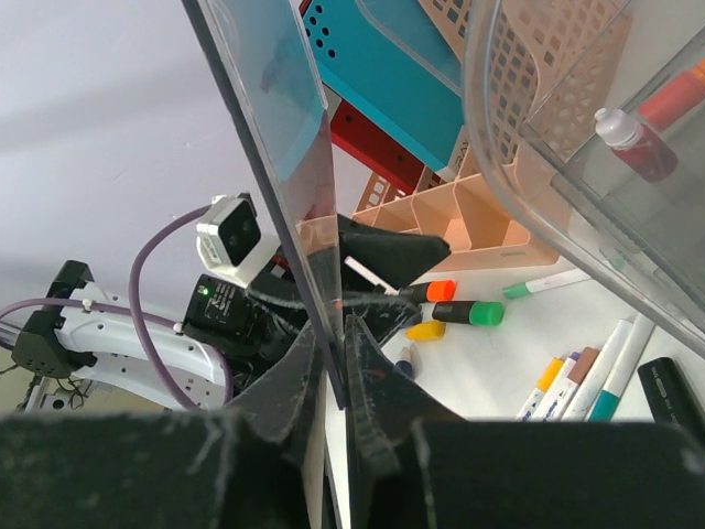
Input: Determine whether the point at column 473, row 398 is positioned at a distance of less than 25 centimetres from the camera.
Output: No
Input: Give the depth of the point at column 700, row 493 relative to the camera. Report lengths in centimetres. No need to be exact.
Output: 3 centimetres
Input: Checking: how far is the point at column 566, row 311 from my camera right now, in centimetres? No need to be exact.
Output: 43 centimetres
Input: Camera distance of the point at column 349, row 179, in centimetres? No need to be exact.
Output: 89 centimetres
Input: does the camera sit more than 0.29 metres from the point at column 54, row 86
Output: Yes
